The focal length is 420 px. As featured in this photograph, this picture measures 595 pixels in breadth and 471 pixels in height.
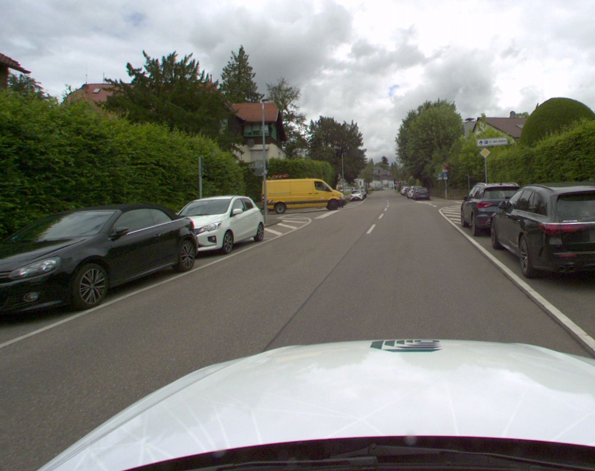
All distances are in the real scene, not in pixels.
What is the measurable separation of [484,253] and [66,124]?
1114 centimetres

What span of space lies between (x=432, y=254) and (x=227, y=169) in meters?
13.3

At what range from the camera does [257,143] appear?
49.0m

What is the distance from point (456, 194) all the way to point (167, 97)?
29.0m

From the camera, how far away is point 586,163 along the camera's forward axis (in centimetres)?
1031

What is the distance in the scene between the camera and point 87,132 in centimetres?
1249

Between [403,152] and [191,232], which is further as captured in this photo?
[403,152]

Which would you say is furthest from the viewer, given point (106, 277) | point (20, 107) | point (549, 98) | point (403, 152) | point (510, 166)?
point (403, 152)

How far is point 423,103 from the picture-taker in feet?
214

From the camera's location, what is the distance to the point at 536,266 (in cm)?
595

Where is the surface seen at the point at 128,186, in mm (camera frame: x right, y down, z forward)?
(-4686, -1502, 13756)

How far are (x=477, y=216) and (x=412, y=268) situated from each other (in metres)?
4.56

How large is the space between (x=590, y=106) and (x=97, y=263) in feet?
60.0

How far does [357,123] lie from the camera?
63383mm

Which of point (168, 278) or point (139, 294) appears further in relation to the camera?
point (168, 278)

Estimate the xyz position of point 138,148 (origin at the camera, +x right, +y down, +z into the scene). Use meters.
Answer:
(-4.80, -2.78, 14.69)

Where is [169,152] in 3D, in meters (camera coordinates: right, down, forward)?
(-4.51, -3.12, 16.94)

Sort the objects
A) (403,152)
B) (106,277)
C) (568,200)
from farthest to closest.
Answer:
1. (403,152)
2. (106,277)
3. (568,200)

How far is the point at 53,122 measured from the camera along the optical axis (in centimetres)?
1176

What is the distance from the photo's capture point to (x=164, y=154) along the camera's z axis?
16.3m

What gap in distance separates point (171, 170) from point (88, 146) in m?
3.85

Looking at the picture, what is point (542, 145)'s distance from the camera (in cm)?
1371
